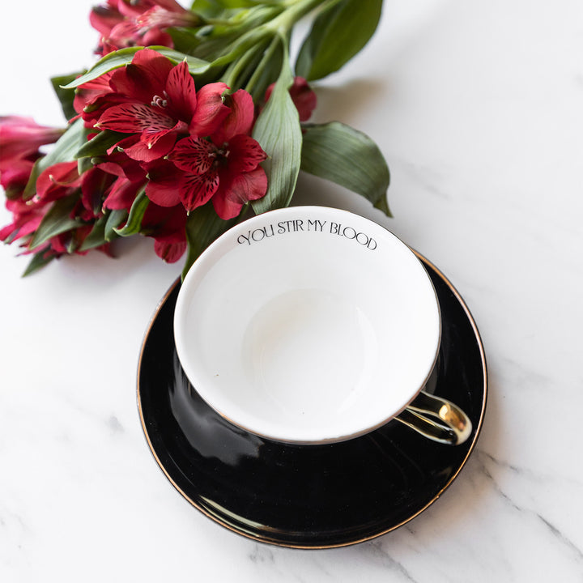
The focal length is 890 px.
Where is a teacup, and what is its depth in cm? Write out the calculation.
Position in the image: (315, 330)
Edges: (184, 279), (470, 423)
Size in pixels = √((470 - 184)² + (423 - 279)²) = 320 px
Real size ≈ 13.4 cm
Depth = focal length × real size / size in pixels = 890 × 13.4 / 320 = 37.3 cm
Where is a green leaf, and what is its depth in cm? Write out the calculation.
Position in the image: (279, 144)
Edges: (276, 207), (286, 55)
Size in pixels = √((286 - 276)² + (207 - 55)²) = 152 px
Real size ≈ 6.3 cm
Depth = focal length × real size / size in pixels = 890 × 6.3 / 152 = 36.9 cm
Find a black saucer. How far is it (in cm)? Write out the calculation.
Position in the image: (305, 471)
Edges: (155, 454), (475, 442)
Size in pixels = √((475 - 155)² + (454 - 442)²) = 320 px
Real size ≈ 12.7 cm
Depth = focal length × real size / size in pixels = 890 × 12.7 / 320 = 35.3 cm
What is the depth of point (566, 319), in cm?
39.1
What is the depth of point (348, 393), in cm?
37.4
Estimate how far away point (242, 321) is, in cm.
38.9
